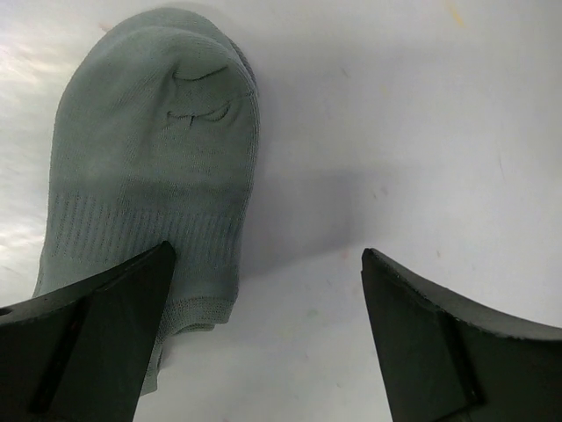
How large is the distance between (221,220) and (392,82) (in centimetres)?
11.0

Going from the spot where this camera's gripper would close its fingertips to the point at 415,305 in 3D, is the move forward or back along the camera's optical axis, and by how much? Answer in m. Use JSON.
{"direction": "back", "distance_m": 0.059}

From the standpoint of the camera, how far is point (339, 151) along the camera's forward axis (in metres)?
0.173

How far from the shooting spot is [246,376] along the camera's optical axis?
0.193 m

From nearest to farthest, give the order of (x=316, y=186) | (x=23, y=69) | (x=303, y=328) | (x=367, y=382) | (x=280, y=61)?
1. (x=23, y=69)
2. (x=280, y=61)
3. (x=316, y=186)
4. (x=303, y=328)
5. (x=367, y=382)

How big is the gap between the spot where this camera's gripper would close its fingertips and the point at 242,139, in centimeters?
4.9

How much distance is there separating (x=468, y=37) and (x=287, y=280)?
0.530ft

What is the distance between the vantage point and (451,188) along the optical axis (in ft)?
0.687

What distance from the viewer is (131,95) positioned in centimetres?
11.7

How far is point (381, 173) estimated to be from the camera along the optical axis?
0.187 m

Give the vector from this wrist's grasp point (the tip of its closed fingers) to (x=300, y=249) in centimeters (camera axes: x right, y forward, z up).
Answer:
(1.7, 3.2, -0.1)

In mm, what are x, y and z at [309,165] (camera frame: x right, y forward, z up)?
(15, 169, 23)

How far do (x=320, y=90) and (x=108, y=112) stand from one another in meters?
0.091

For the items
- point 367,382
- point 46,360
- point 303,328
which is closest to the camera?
point 46,360

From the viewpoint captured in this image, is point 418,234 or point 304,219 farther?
point 418,234

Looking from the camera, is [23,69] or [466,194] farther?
[466,194]

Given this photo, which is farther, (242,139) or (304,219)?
(304,219)

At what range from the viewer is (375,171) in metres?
0.184

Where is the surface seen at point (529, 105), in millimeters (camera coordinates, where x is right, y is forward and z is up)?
(157, 213, 68)

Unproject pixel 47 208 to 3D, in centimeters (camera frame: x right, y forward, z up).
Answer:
(-9.0, 13.2, 0.2)

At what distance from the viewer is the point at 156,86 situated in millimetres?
119

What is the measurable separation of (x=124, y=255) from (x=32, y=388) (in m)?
0.067

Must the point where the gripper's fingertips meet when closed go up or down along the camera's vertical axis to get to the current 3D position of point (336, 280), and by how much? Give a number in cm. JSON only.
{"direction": "down", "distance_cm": 2.1}

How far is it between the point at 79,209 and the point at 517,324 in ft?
0.438

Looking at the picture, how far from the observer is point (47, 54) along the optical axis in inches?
4.64

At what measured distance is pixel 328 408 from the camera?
22.7 cm

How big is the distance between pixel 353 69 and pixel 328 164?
0.046 metres
